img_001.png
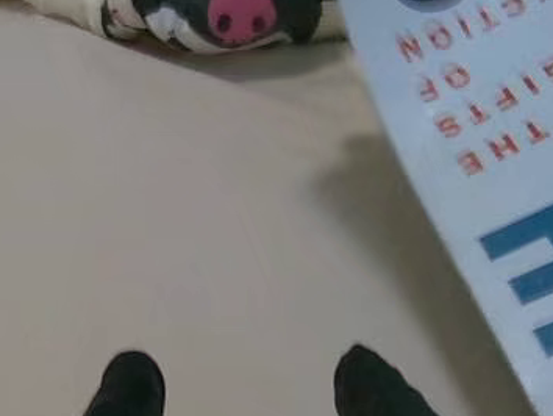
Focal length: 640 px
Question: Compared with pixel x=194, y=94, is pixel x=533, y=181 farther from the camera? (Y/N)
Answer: N

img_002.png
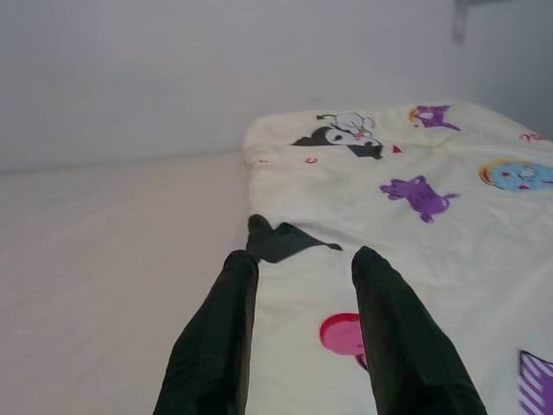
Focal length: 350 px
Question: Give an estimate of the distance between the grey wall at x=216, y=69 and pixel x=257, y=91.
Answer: 11.2 centimeters

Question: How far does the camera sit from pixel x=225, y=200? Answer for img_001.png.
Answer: 28.8 centimeters

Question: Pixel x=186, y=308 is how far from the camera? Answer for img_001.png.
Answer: 23.9 centimeters

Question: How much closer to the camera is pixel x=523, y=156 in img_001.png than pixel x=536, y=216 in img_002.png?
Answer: 24.4 centimeters

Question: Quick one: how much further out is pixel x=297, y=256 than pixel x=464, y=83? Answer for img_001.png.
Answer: 4.1 centimeters

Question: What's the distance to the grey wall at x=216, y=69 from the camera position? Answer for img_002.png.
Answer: 84.8 centimeters

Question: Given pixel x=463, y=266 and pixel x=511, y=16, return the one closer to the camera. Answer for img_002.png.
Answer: pixel x=463, y=266

